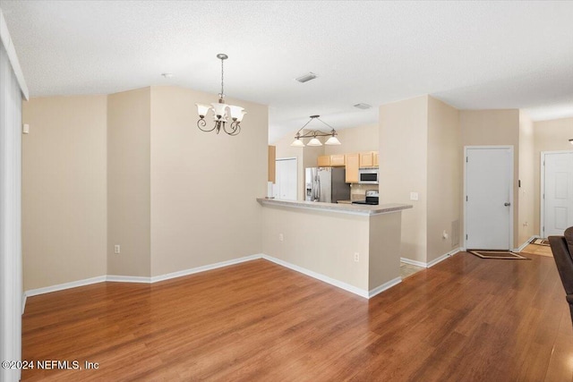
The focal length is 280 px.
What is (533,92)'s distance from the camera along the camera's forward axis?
165 inches

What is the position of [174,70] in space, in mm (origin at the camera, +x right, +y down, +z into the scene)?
(-1306, -1405, 3250)

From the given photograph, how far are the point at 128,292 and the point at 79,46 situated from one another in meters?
2.73

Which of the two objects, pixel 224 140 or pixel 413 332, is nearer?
pixel 413 332

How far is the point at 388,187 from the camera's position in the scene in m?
4.95

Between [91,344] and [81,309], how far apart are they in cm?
84

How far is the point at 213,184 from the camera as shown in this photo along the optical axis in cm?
434

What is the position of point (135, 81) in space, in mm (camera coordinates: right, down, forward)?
(-1880, -1361, 3484)

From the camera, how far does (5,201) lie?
1.60 m

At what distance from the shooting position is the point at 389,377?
1956 mm

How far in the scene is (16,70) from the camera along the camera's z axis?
5.89 feet

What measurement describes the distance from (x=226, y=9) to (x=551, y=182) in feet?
24.7

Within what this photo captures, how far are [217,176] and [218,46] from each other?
210 cm

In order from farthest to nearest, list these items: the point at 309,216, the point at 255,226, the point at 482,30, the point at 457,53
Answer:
the point at 255,226, the point at 309,216, the point at 457,53, the point at 482,30

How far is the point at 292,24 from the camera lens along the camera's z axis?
7.57 feet

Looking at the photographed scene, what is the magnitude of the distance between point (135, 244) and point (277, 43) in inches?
123

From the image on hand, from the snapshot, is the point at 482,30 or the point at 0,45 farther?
the point at 482,30

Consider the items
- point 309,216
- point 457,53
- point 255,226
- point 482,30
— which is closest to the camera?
point 482,30

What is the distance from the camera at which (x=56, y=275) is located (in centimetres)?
352

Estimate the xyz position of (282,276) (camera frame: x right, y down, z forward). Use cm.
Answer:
(-6, 123, 400)

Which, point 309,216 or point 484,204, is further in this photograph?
point 484,204

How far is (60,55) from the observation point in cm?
253

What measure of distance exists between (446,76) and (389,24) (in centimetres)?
172
